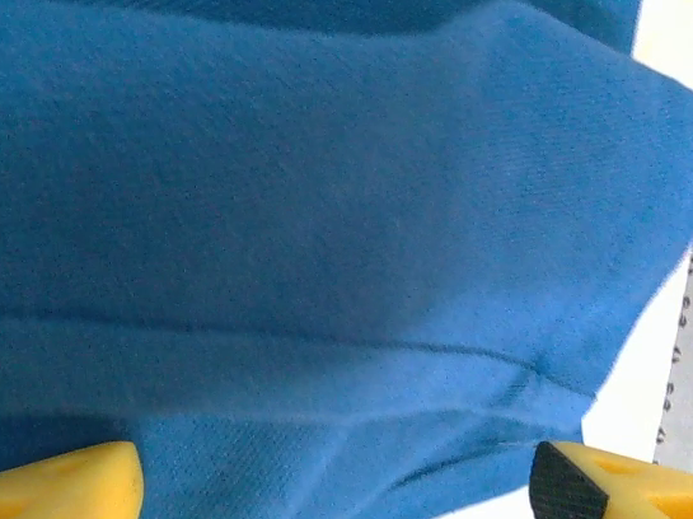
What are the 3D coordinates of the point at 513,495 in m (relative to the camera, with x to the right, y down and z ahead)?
(0.068, 0.096, 0.200)

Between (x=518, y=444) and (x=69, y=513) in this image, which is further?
(x=518, y=444)

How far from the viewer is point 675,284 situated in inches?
9.35

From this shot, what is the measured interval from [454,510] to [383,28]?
15.8 centimetres

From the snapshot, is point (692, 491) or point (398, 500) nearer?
point (692, 491)

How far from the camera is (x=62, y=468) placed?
77 mm

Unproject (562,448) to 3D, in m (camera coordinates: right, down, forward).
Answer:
(0.037, 0.032, 0.084)

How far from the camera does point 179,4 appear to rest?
99mm

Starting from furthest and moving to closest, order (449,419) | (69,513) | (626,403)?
(626,403), (449,419), (69,513)

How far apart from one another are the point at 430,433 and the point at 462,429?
16mm

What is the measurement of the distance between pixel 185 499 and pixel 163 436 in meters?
0.01

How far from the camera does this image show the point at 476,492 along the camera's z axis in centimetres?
17.9

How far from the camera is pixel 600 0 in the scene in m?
0.17

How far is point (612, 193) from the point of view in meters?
0.13

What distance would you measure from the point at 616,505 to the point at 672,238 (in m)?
0.10

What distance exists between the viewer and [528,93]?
0.12 m

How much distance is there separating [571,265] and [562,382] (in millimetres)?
40

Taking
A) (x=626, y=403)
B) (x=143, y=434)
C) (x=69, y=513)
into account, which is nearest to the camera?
(x=69, y=513)

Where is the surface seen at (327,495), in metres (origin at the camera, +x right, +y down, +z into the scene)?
(-0.005, 0.063, 0.130)

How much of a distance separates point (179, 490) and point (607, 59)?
0.14 m

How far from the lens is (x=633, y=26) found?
0.17 m

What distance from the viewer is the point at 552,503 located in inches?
3.38
